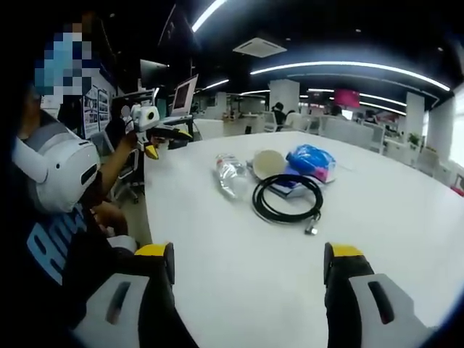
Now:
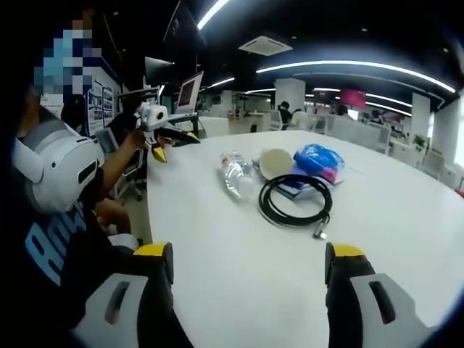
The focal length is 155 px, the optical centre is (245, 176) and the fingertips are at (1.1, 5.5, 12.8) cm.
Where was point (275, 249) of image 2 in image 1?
[268, 245]
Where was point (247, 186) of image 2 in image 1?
[241, 186]
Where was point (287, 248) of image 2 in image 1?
[280, 243]
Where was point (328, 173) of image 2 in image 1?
[319, 172]
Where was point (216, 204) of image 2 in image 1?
[211, 203]
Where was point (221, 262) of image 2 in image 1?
[217, 258]
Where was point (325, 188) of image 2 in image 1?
[316, 187]
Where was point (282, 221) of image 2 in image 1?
[275, 218]
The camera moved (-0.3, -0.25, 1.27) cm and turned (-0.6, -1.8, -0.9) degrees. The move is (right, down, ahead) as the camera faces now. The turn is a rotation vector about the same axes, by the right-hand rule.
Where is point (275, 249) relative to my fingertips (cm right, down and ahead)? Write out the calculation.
Match in image 1: (268, 245)
Lens distortion: small
Corrected for the turn = (268, 245) rotated by (0.6, 1.8, 0.9) degrees = (272, 244)
Disparity in y = 244 - 249 = -5 px, too small to triangulate
Depth by eye ≈ 18.2 cm
Right of the camera ≈ 3.9 cm
Down from the camera ≈ 9.6 cm
From the fingertips = (right, down, depth) - fingertips = (3.9, 9.6, 18.2) - (1.1, 5.5, 12.8) = (2.8, 4.1, 5.4) cm
Is that point where the fingertips would close? no
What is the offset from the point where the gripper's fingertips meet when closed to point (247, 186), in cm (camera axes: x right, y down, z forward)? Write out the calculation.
Match in image 1: (241, 186)
Lens distortion: small
Corrected for the turn = (241, 186) rotated by (0.6, 1.8, 0.9) degrees = (246, 184)
Disparity in y = 184 - 186 = -2 px, too small to triangulate
Depth by eye ≈ 26.1 cm
Right of the camera = (x - centre x) * depth / focal length = (247 - 245) * 26.1 / 155 = 0.3 cm
Down from the camera = (y - centre y) * depth / focal length = (186 - 176) * 26.1 / 155 = 1.7 cm
From the fingertips = (right, down, depth) - fingertips = (0.3, 1.7, 26.1) - (1.1, 5.5, 12.8) = (-0.8, -3.8, 13.3) cm
Is that point where the fingertips would close? no
